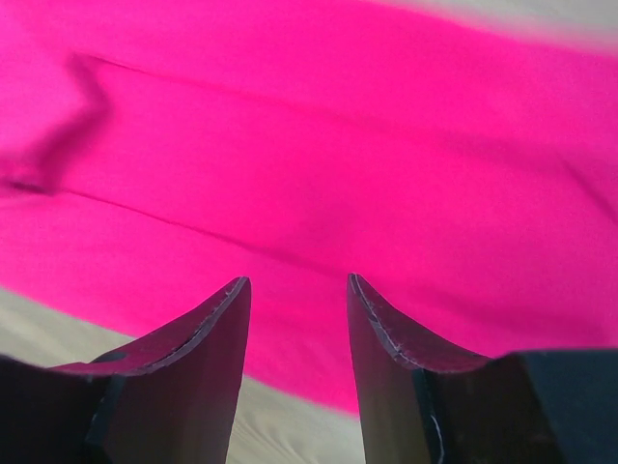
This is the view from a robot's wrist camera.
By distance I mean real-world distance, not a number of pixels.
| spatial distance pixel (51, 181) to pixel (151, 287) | 11.0cm |
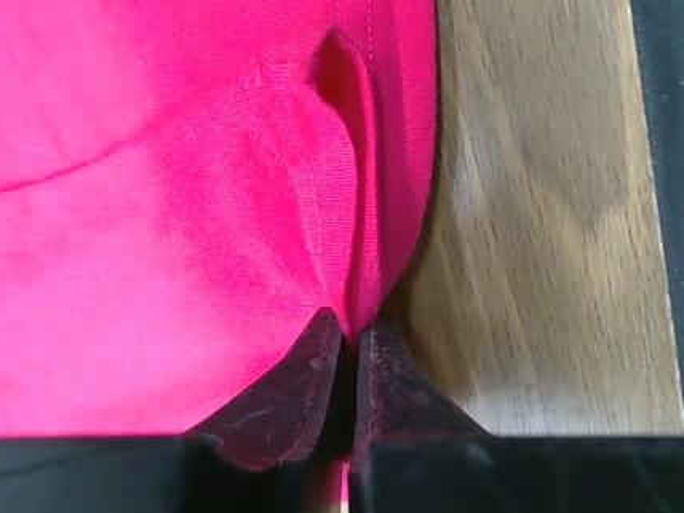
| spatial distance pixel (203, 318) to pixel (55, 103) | 8.2cm |
